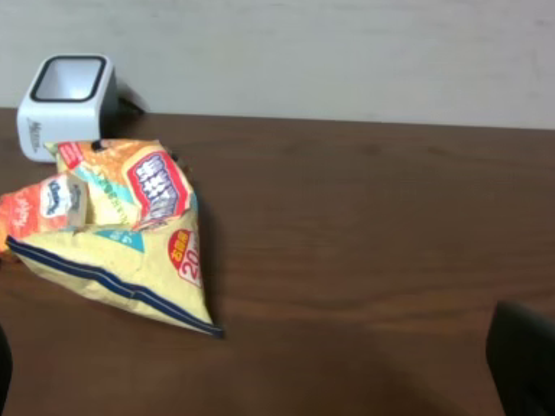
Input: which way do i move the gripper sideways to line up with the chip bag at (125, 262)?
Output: left
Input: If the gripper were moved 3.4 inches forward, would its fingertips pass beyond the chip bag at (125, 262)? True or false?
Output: False.
